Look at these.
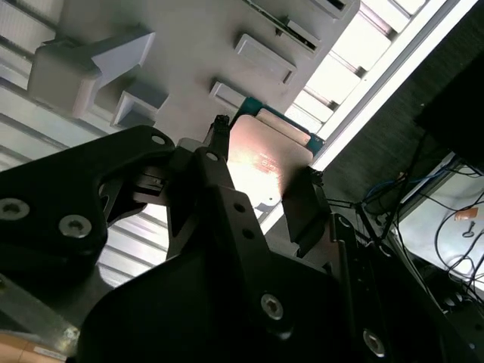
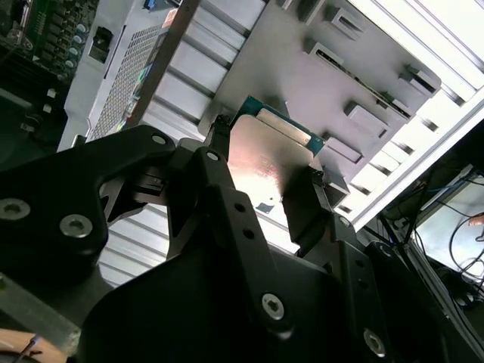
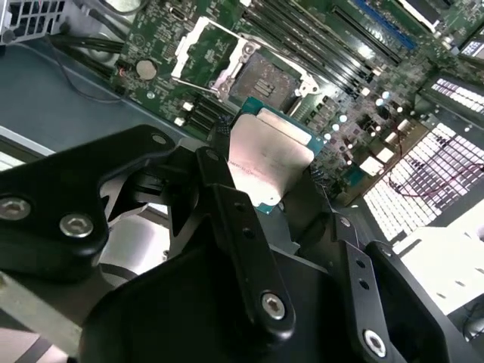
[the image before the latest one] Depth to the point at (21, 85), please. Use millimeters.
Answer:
335
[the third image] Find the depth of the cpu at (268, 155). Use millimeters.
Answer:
145
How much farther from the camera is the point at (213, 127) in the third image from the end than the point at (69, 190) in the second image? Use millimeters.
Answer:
65
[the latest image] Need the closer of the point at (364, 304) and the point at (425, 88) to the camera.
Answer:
point at (364, 304)
